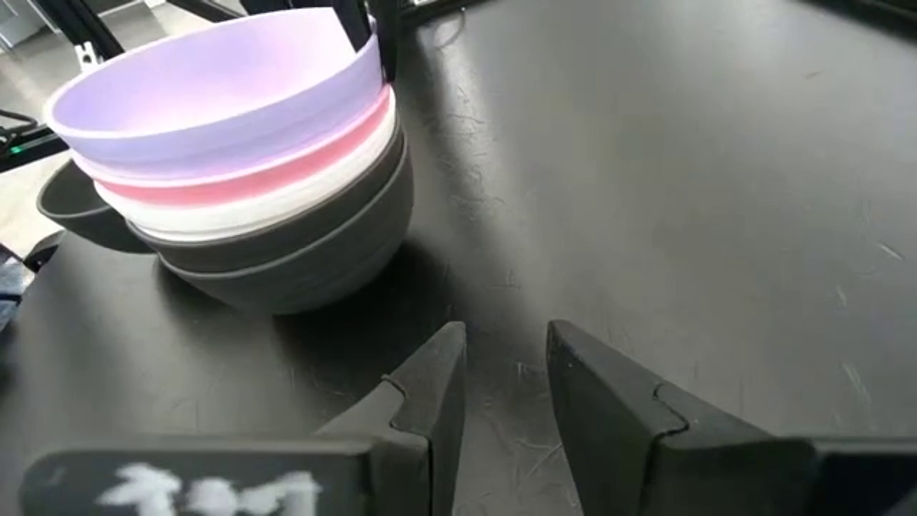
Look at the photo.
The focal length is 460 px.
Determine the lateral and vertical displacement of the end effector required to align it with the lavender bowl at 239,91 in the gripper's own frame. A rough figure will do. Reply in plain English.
The sideways and vertical offset from the gripper's axis to the lavender bowl at 239,91 is 14 centimetres to the left and 5 centimetres up.
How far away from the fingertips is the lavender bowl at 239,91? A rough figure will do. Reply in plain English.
From the end effector fingertips to the lavender bowl at 239,91 it is 24 centimetres.
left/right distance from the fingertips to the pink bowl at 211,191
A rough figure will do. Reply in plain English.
The sideways correction needed to align the end effector with the pink bowl at 211,191 is 10 centimetres to the left.
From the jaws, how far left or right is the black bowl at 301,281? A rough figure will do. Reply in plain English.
Lining my fingers up with the black bowl at 301,281 takes a sideways move of 8 centimetres to the left.
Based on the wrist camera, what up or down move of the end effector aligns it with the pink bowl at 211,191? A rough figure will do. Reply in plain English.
In the eye-in-hand camera, the up/down gap between the gripper's aim and the pink bowl at 211,191 is 2 centimetres up.
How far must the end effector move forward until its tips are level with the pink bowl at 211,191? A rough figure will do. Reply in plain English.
Depth-wise, along the approach, the pink bowl at 211,191 lies in front of the fingers by 7 centimetres.
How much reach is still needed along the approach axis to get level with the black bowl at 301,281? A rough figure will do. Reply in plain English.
The forward offset of the black bowl at 301,281 from the gripper's fingertips along the approach axis is 10 centimetres.
